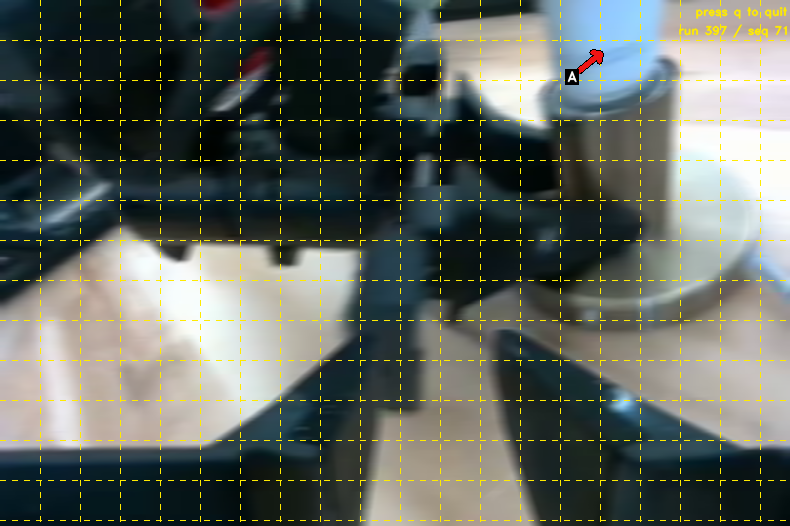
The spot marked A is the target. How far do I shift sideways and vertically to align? Right by 50 millimetres, then up by 66 millimetres
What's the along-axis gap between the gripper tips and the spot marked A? 57 millimetres
